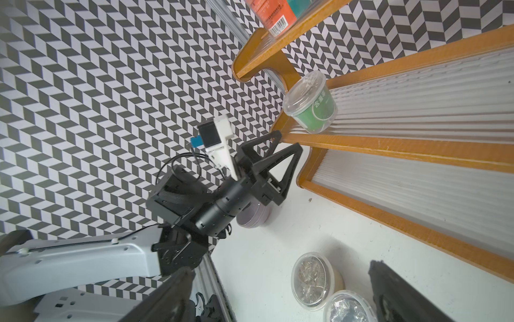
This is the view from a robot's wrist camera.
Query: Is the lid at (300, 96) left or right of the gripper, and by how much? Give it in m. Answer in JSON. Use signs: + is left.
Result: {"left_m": -0.045}
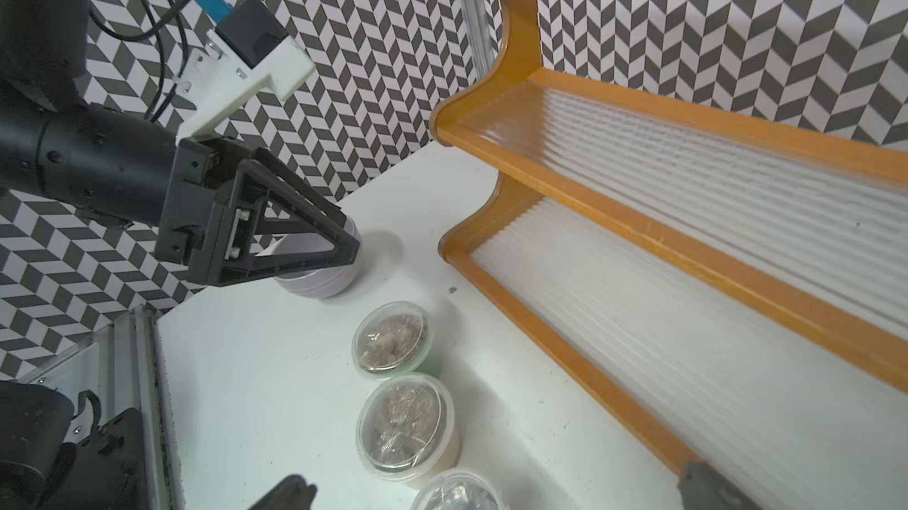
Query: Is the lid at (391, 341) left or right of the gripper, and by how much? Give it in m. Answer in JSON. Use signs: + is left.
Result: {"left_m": 0.077}
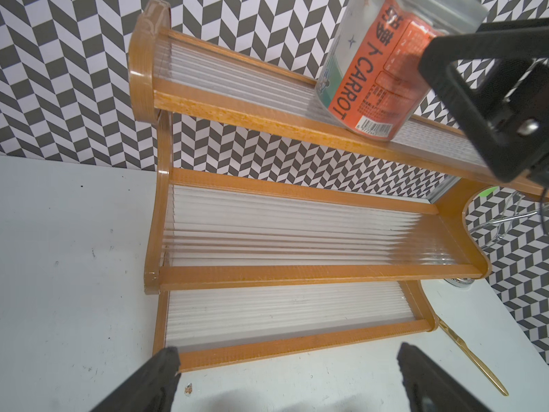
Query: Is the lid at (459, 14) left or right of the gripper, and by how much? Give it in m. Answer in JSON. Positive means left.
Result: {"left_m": -0.105}
